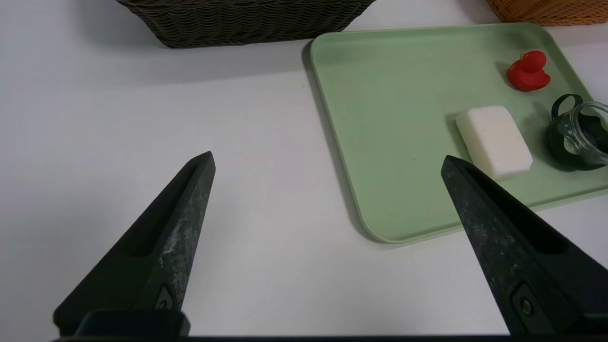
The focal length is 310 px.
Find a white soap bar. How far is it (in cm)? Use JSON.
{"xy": [494, 140], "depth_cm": 34.0}
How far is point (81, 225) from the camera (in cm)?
26.7
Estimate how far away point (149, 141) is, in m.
0.306
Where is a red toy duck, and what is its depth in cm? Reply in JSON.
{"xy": [528, 71], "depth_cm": 39.7}
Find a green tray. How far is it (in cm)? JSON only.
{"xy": [394, 119], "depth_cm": 36.2}
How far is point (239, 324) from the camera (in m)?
0.256
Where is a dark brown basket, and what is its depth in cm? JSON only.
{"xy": [237, 19], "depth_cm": 31.6}
